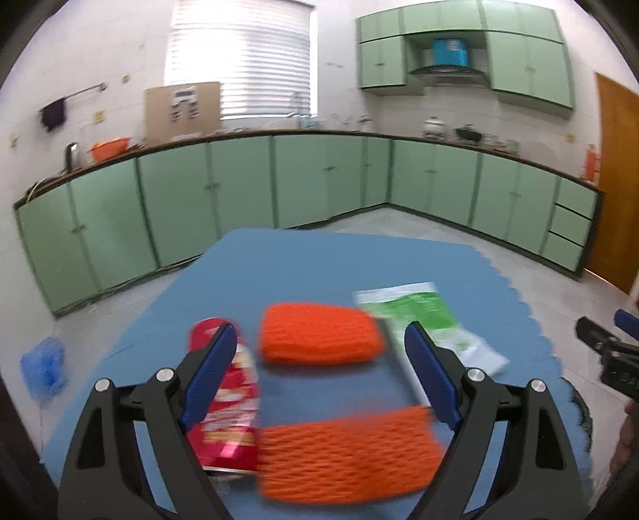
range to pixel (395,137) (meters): 2.198
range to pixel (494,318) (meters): 0.265
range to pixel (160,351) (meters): 0.228
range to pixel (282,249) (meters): 0.461
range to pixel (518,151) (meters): 1.437
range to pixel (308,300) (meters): 0.324
